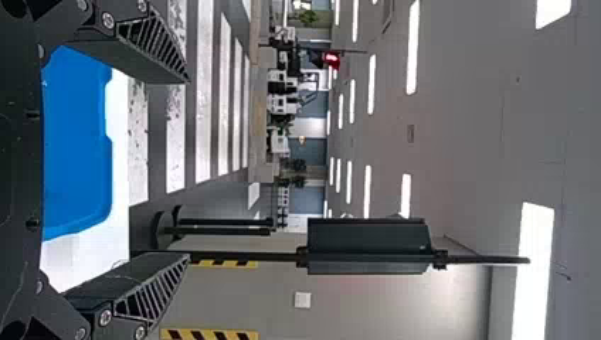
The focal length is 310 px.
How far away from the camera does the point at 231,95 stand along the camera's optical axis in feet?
15.352

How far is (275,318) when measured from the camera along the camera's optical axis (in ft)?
7.837

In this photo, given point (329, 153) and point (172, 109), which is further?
point (329, 153)

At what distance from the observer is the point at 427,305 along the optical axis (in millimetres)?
2394

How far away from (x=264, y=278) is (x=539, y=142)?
7.027 ft

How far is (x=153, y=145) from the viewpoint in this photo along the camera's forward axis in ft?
7.374

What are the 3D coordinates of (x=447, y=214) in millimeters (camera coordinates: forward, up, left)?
(3144, -477, -1502)

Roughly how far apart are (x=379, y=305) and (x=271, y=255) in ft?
3.989

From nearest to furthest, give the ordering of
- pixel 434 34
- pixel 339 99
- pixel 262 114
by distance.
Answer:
pixel 434 34 < pixel 262 114 < pixel 339 99

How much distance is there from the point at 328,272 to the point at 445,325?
1335 millimetres

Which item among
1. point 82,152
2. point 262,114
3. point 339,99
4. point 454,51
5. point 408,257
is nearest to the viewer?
point 82,152

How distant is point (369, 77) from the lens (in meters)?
6.423

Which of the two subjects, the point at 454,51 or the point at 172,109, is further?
the point at 454,51

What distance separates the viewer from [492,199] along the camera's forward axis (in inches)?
95.69

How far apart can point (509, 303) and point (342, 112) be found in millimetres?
6684

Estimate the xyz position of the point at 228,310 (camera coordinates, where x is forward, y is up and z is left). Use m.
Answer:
(2.381, -1.114, 0.563)

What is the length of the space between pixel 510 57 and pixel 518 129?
0.566 m

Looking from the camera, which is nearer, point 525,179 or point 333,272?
point 333,272

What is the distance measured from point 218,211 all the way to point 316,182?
5.900 m

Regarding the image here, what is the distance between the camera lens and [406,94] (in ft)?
14.336

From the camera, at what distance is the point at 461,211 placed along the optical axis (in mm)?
2887

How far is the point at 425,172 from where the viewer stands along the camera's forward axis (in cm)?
367.5

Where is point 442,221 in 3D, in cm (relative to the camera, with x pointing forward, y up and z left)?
(322.9, -56.5, -149.8)
